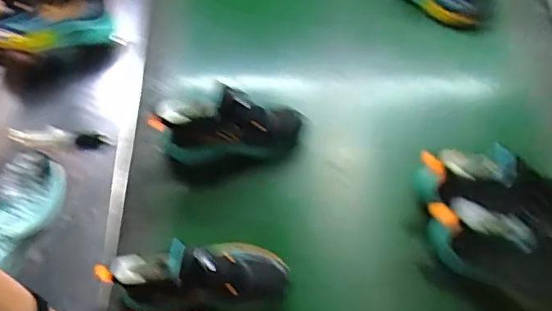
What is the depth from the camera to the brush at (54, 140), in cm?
81.4
